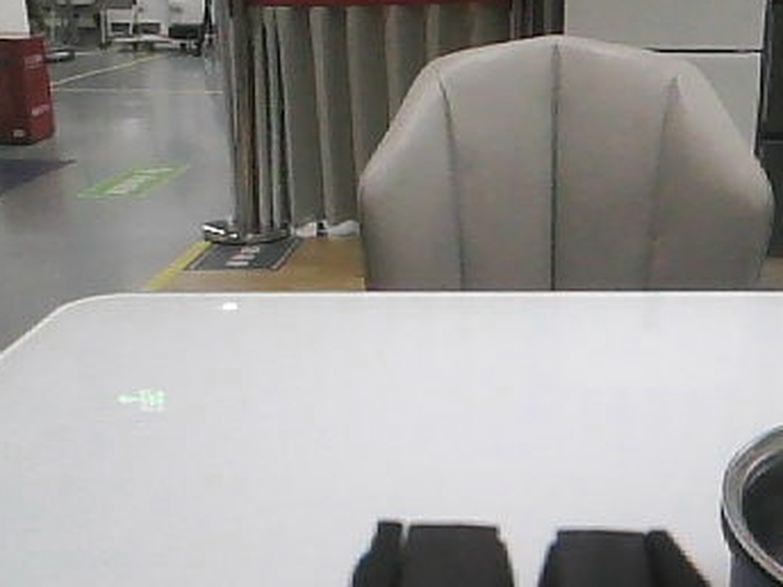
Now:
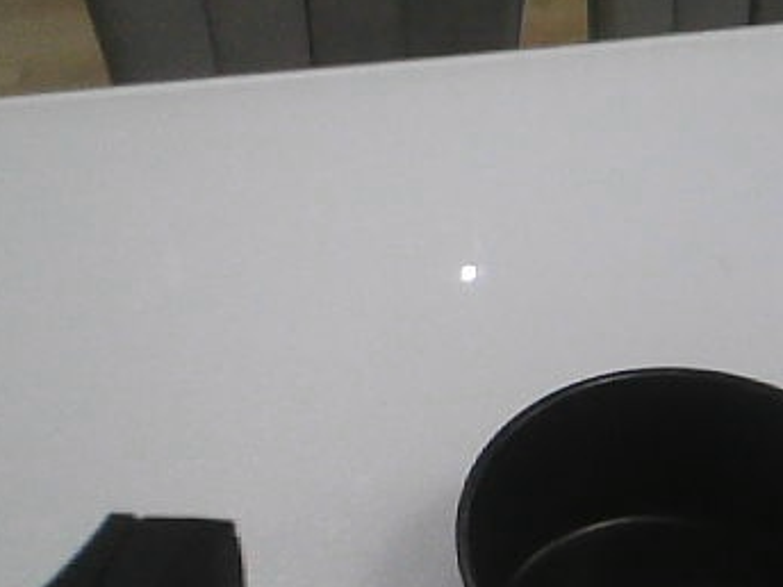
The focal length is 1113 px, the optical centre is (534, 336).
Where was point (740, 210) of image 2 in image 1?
out of view
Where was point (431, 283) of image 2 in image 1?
[674, 438]
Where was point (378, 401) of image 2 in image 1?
[620, 514]
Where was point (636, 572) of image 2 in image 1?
out of view
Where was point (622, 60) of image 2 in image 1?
out of view
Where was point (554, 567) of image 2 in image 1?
out of view
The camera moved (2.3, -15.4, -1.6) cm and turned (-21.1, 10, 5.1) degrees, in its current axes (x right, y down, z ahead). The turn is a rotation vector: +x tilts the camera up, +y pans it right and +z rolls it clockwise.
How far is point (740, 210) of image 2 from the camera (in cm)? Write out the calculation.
Same point in image 1: out of view, so can't triangulate
Depth by eye ≈ 72.0 cm
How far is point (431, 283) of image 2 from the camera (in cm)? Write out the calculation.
Same point in image 1: (674, 438)
Lens distortion: small
Without the rotation = (674, 438) rotated by (21.1, -10, -5.1) degrees = (468, 15)
Shift in y = 15 − 283 = -268 px
Pixels from centre = 15 − 336 = -321 px
Depth = (focal length × move down − pixels from centre × move ahead) ÷ shift = (1113 × (-15.4) − (-321) × (-1.6)) ÷ (-268) = (-17140.2 − 513.6) ÷ (-268) = -17653.8 ÷ (-268) = 65.9 cm
